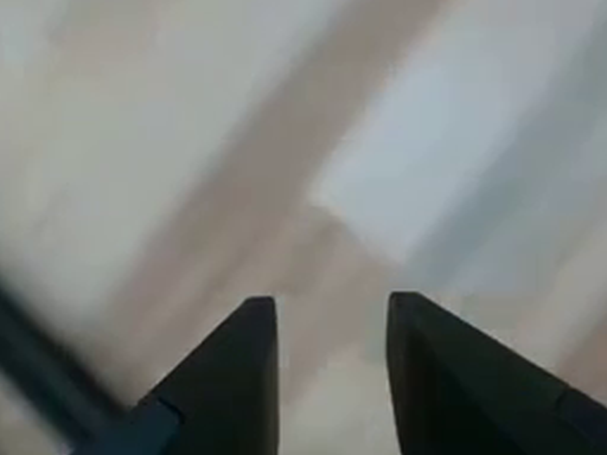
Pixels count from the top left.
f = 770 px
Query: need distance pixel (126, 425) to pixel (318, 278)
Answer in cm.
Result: 21.1cm
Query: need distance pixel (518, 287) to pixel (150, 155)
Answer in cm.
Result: 14.4cm
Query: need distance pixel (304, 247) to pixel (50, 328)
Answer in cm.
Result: 10.9cm
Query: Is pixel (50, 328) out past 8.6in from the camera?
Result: Yep
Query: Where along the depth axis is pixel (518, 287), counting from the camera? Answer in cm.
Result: 26.1cm
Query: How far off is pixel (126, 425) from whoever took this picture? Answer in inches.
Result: 2.7in
